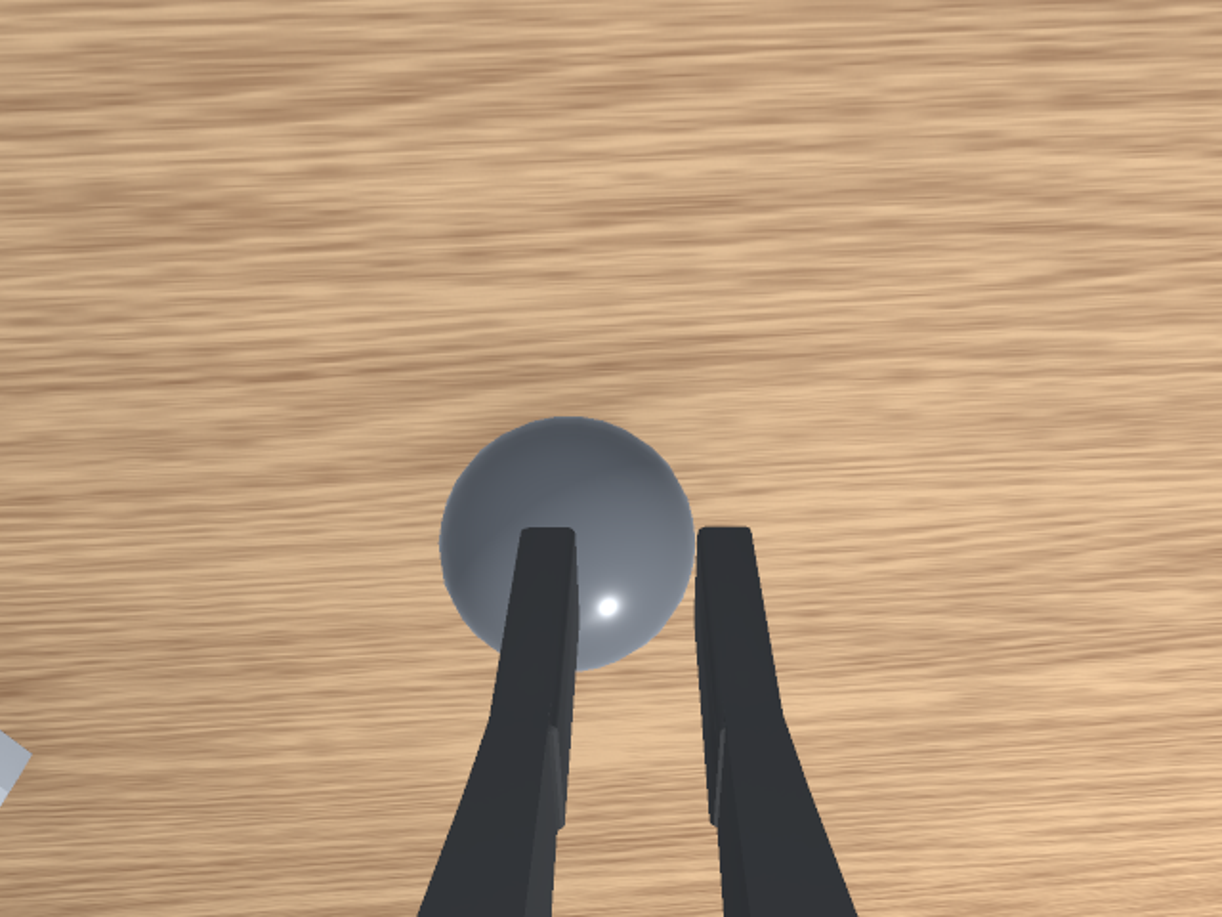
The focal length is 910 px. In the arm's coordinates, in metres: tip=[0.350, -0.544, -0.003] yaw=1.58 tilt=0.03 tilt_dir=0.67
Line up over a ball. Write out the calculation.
Ball: at (608, 520)
Going straight down, the gripper lands at: (629, 322)
Error right in the picture ≈ -0.004 m
Error up in the picture ≈ -0.020 m
Picture right, in the arm's axes = (cos(yaw), sin(yaw)) = (cos(1.58), sin(1.58)) = (-0.009, 1.000)
Picture up, in the arm's axes = (-sin(yaw), cos(yaw)) = (-1.000, -0.009)
Move = error right × picture right + error up × picture up = -0.004 × (-0.009, 1.000) + (-0.020) × (-1.000, -0.009) = (0.020, -0.004) m
New position = tip + move = (0.350, -0.544) + (0.020, -0.004) = (0.370, -0.548) m
Distance to move = √(0.020² + (-0.004)²) = 0.02040 m
Lined up to begin with (within 0.02 m)? 0.02040 ≥ 0.02, so no
